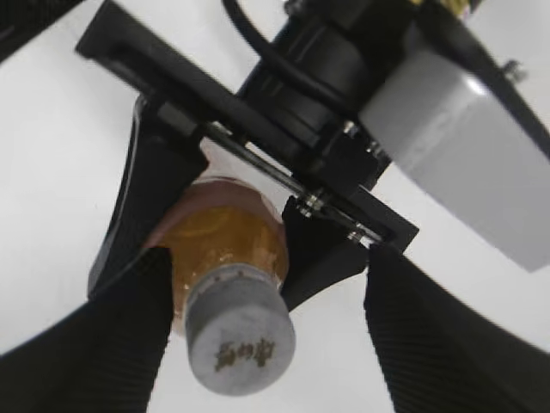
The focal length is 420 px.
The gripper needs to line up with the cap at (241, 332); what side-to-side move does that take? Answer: left 0.8 cm
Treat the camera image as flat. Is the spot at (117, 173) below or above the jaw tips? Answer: above
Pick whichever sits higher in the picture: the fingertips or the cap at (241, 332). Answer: the fingertips
